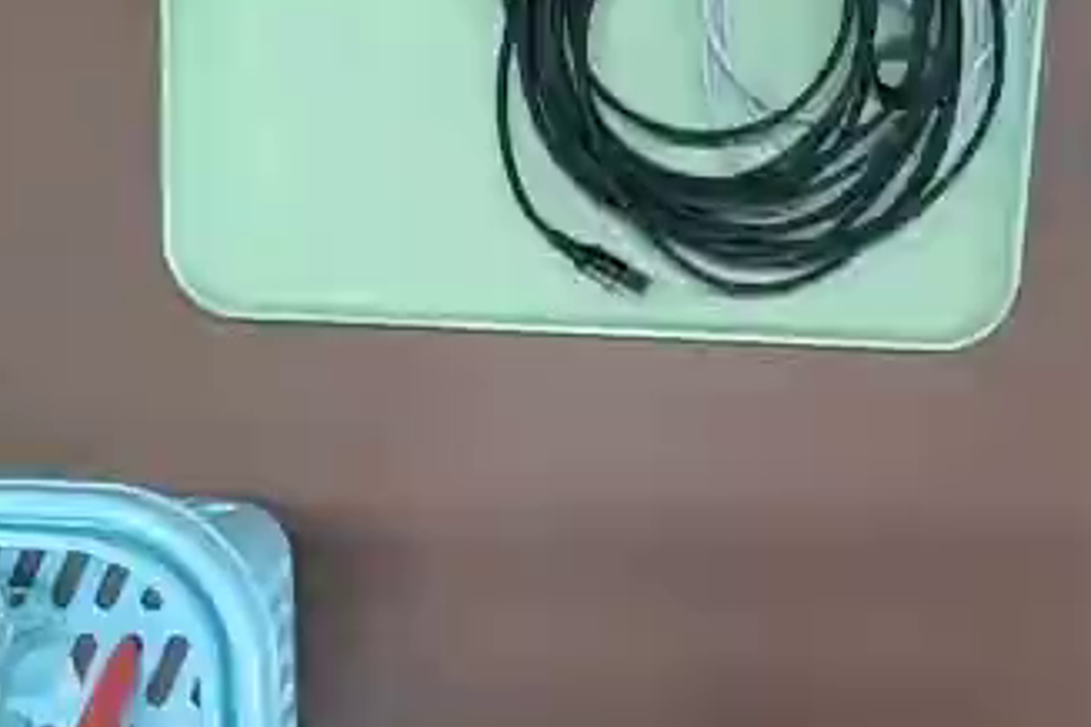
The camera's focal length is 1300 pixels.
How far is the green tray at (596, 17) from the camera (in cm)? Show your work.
Actual size ≈ 37.9 cm
Endpoints: (164, 11), (1041, 25)
Size in pixels = √((1041 - 164)² + (25 - 11)²) = 877 px
Depth = focal length × actual size / size in pixels = 1300 × 37.9 / 877 = 56.2 cm
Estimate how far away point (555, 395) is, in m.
0.587
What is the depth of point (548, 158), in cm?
56.8
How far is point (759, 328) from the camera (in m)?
0.579
